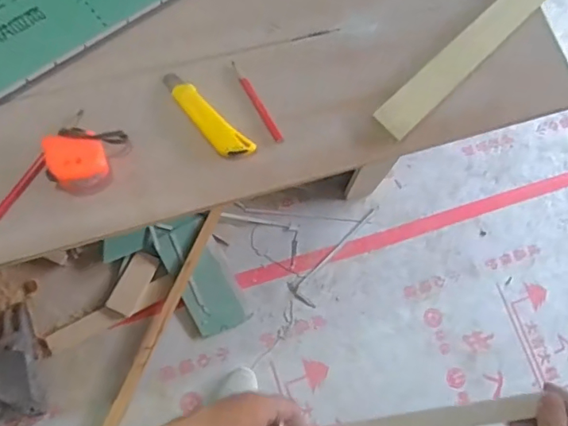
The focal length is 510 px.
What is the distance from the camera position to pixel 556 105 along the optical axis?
719 millimetres

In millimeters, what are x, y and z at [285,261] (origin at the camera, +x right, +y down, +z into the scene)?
(5, 131, 1389)

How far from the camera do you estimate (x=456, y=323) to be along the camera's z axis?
139.7 centimetres

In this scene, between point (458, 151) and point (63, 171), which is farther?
point (458, 151)

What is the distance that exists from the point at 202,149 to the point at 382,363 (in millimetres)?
914

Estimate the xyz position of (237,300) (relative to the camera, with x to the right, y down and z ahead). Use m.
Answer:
(-0.121, 0.231, 1.345)

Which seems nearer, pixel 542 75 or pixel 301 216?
pixel 542 75

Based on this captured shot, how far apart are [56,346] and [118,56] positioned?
872 millimetres

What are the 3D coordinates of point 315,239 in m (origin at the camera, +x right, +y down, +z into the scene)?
(0.088, 0.073, 1.402)

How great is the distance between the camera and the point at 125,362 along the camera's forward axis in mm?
1284

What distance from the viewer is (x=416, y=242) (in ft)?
4.658

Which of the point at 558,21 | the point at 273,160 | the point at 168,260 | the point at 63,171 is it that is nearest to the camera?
the point at 63,171

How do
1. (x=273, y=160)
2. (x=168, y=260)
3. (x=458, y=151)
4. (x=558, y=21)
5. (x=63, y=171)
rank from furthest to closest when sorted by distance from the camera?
(x=558, y=21) → (x=458, y=151) → (x=168, y=260) → (x=273, y=160) → (x=63, y=171)

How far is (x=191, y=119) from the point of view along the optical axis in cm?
64.8

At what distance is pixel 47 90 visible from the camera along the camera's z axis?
0.641 m

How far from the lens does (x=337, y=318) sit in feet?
4.471

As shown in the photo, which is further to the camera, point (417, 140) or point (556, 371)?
point (556, 371)

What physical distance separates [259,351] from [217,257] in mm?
268

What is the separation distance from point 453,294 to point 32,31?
1.184m

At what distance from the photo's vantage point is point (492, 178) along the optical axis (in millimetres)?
1492

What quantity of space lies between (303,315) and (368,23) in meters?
0.840

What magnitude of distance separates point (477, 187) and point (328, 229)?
46.7 cm

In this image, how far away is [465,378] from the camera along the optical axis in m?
1.353
